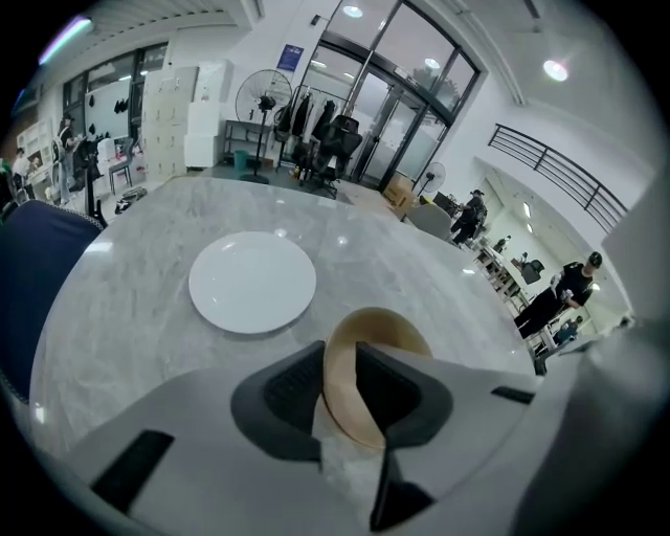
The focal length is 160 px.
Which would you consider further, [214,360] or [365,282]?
[365,282]

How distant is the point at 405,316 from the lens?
9.30 inches

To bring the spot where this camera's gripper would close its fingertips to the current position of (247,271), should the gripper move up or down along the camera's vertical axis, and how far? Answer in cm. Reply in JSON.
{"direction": "up", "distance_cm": 4.8}

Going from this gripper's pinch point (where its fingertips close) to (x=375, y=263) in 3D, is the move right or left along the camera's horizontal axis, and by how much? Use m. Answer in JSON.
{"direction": "right", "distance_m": 0.062}

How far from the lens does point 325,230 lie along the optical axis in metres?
0.311

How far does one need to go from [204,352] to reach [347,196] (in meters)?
2.923

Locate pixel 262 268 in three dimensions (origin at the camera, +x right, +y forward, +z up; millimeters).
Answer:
(-99, 191, -1)

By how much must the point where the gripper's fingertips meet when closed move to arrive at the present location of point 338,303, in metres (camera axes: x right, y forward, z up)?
(-0.009, 0.100, 0.005)

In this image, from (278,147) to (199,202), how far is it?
9.813ft

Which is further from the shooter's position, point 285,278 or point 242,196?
point 242,196

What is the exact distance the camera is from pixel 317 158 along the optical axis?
1.819 metres

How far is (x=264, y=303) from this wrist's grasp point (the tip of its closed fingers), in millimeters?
105

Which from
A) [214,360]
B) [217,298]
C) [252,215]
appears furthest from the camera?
[252,215]

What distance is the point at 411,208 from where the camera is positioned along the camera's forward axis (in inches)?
52.89

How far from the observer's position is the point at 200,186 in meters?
0.268

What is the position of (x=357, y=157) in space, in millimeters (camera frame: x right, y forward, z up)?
(404, 3058, 2425)

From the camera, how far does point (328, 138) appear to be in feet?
5.274

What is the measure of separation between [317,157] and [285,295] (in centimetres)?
221.6

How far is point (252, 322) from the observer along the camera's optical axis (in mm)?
142

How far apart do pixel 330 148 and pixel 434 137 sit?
3324 mm

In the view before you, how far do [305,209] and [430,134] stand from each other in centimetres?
465.3

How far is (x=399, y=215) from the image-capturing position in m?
3.097

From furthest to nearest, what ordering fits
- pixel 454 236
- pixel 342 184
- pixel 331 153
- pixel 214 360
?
pixel 454 236 → pixel 342 184 → pixel 331 153 → pixel 214 360

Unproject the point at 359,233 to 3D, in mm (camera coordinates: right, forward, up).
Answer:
(47, 354, 77)

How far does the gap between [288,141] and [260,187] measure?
3.126m

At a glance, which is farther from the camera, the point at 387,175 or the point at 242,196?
the point at 387,175

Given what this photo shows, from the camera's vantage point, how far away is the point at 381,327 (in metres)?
0.135
